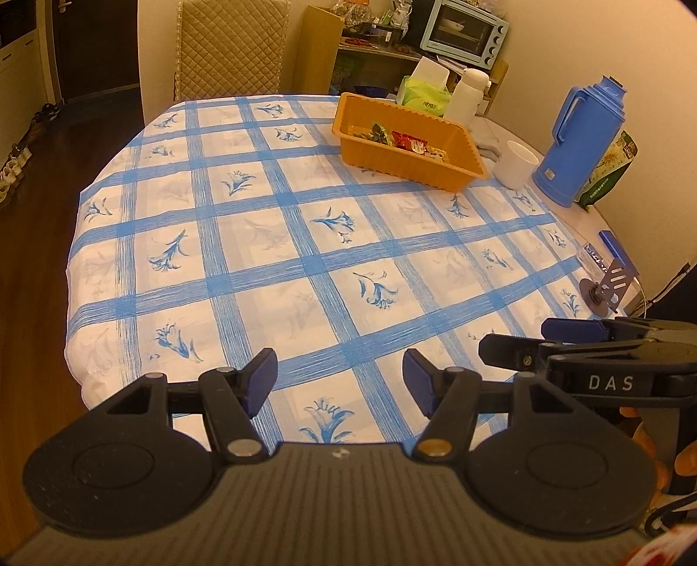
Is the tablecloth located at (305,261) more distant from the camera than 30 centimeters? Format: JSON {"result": true}
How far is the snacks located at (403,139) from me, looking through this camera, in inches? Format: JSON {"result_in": 23.0}
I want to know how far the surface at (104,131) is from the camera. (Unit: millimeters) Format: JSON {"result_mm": 1683}
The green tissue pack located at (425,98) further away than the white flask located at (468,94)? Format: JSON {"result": true}
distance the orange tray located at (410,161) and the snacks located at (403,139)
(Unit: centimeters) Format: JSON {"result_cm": 11.7}
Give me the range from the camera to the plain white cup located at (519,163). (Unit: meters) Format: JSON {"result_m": 0.569}
